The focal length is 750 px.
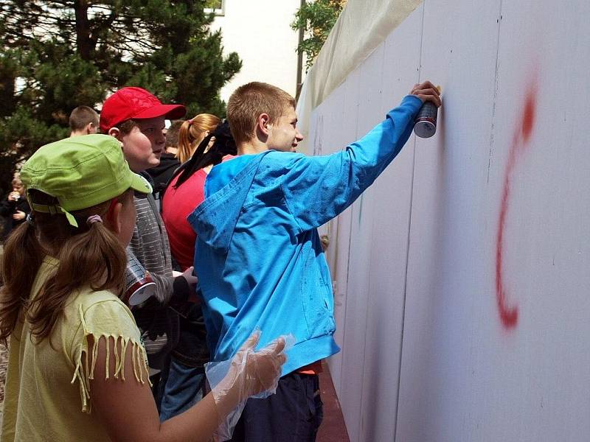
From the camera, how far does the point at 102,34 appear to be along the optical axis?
45.5 feet

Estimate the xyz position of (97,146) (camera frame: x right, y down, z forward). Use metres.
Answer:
(-0.46, -0.17, 1.75)

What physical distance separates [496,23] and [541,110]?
1.43ft

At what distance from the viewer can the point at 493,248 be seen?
71.9 inches

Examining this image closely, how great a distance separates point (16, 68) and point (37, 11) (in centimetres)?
201

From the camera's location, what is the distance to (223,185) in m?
2.65

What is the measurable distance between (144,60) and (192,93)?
3.66 ft

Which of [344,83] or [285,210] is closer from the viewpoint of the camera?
[285,210]

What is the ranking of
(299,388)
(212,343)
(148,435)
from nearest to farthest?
1. (148,435)
2. (299,388)
3. (212,343)

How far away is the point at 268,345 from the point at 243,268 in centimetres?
78

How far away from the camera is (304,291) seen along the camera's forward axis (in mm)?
2543

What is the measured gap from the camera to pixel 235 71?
50.3 feet

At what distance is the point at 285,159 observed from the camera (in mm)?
2479

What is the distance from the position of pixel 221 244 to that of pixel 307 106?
22.5 feet

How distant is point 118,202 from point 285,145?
1.15 m

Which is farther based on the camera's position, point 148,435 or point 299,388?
point 299,388

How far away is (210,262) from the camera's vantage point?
2773 millimetres

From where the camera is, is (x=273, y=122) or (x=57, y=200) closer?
(x=57, y=200)

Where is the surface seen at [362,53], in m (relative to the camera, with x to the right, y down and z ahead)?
(0.40, -1.00, 4.48)

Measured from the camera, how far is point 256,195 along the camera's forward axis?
2496mm

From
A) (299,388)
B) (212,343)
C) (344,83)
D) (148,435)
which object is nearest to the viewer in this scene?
(148,435)

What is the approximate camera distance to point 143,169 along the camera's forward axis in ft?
11.1

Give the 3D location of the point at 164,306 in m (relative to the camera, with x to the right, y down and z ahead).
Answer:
(-0.48, 0.31, 2.78)
